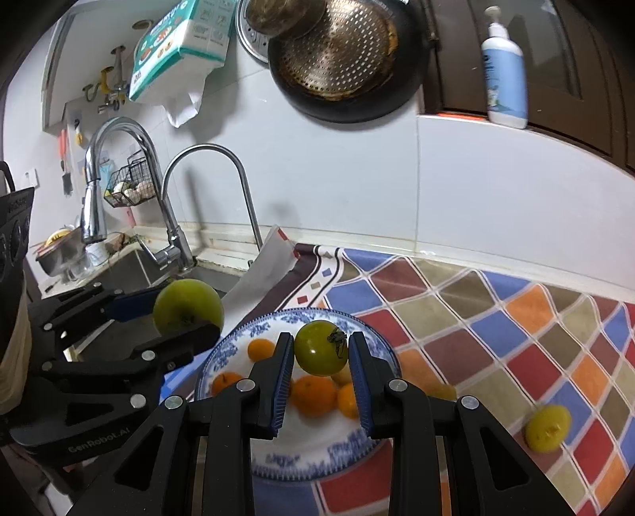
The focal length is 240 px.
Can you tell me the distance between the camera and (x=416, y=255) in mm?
343

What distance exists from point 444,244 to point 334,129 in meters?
0.233

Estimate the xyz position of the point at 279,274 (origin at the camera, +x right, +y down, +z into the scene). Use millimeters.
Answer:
(-69, 3, 404)

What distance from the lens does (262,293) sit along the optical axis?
376 millimetres

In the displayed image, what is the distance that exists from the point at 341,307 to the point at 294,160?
0.797ft

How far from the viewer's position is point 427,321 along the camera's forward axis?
29.2 centimetres

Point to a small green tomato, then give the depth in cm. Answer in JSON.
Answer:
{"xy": [320, 353], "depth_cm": 11.3}

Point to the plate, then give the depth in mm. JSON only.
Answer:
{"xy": [238, 345], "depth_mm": 282}

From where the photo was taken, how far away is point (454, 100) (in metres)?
0.257

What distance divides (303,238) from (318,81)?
26.6cm

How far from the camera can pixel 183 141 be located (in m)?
0.450

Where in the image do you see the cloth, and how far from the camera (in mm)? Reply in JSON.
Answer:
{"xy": [496, 318], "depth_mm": 271}

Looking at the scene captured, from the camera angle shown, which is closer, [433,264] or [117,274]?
[433,264]

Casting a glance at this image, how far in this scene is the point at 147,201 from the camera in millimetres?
684

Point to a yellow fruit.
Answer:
(548, 429)

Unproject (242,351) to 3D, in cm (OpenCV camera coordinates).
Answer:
(-9.5, 9.6, 27.6)

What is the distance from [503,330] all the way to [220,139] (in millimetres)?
577

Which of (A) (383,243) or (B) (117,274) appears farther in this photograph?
(B) (117,274)

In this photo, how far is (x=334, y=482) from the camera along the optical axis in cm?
14.7

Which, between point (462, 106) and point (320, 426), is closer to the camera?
point (320, 426)

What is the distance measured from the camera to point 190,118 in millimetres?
341
